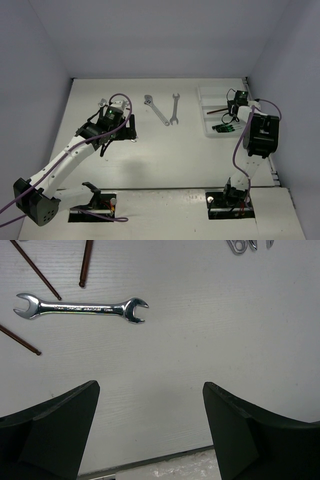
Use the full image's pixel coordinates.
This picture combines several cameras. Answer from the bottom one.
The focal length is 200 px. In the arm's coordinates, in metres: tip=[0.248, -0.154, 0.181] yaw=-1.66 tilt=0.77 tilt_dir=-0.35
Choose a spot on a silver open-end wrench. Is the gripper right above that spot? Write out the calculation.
Silver open-end wrench: at (82, 307)
Going straight down, the gripper lands at: (129, 359)
Offset right in the image: about -0.066 m
Offset up in the image: about 0.076 m
Image right, in the arm's axes = (cos(yaw), sin(yaw)) = (cos(-1.66), sin(-1.66)) = (-0.089, -0.996)
Image up, in the arm's axes = (-sin(yaw), cos(yaw)) = (0.996, -0.089)
Move = offset right * image right + offset up * image up = -0.066 * (-0.089, -0.996) + 0.076 * (0.996, -0.089) = (0.082, 0.059) m
Target = tip + move = (0.248, -0.154) + (0.082, 0.059) = (0.330, -0.095) m
Length of the move = sqrt(0.082^2 + 0.059^2) = 0.101 m
Lined up (within 0.02 m)? 0.101 >= 0.02, so no
